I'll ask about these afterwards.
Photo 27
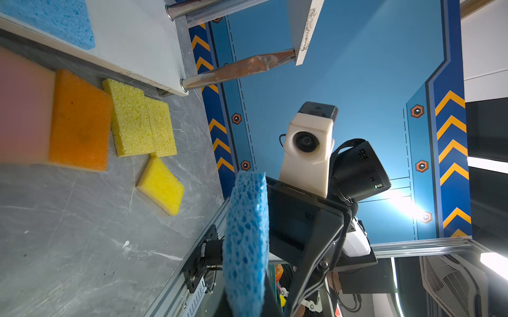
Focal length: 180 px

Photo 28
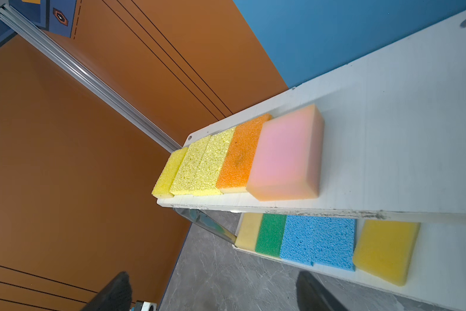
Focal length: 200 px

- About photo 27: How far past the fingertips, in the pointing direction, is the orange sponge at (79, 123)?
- 16.7 cm
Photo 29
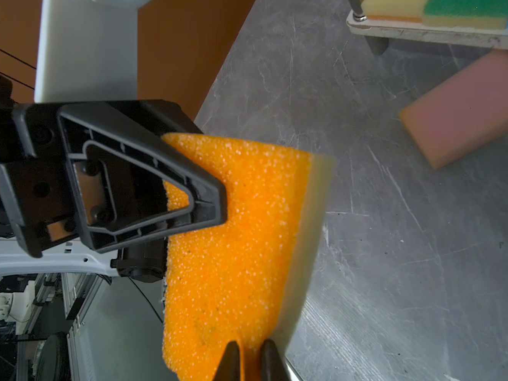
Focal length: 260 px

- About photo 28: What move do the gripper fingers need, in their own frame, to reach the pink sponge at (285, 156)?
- right 8.0 cm, up 0.2 cm, forward 13.3 cm
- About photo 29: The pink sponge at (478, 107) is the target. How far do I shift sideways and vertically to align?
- right 22.6 cm, up 5.5 cm
